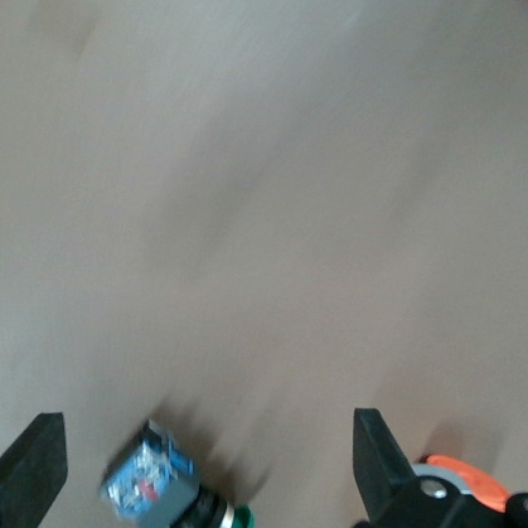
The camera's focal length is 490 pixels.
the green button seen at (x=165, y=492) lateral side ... left
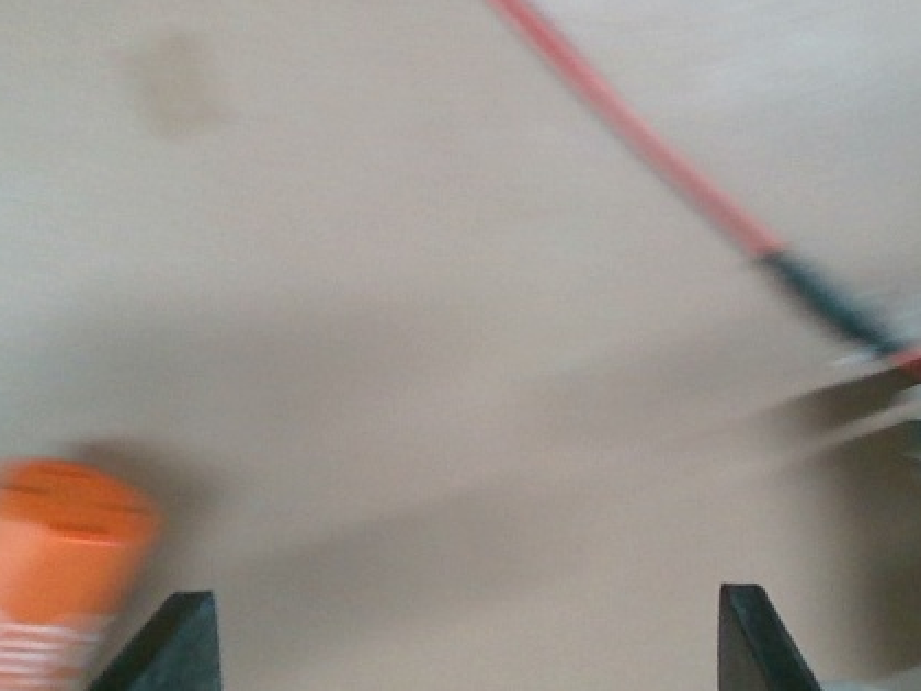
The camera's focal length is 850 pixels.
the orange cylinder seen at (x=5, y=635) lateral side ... left
